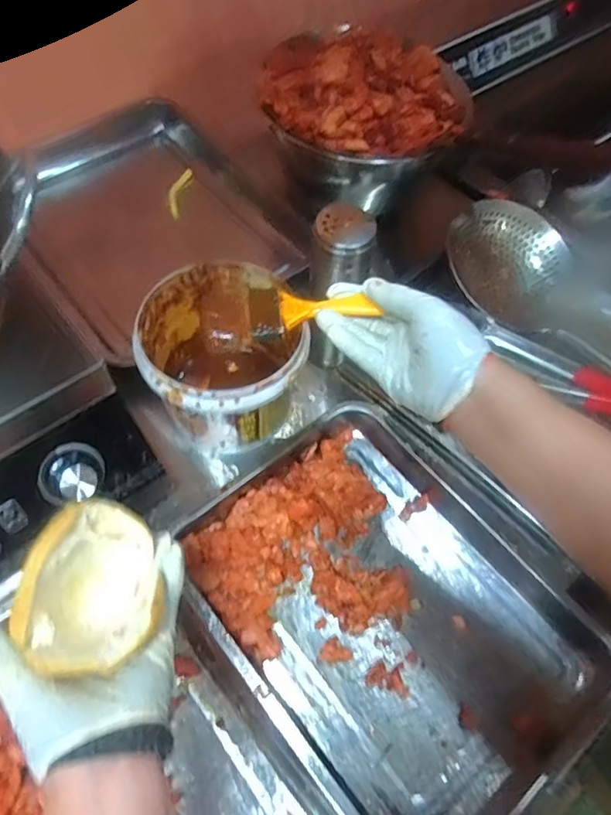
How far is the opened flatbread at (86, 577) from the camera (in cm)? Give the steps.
Opposite edges: (87, 499), (86, 677)
True span ≈ 12.0 cm
Apparent span = √((87 − 86)² + (677 − 499)²) = 178 px
Focal length ≈ 580 px
Depth = focal length × true span ÷ apparent span = 580 × 12.0 ÷ 178 = 39.1 cm
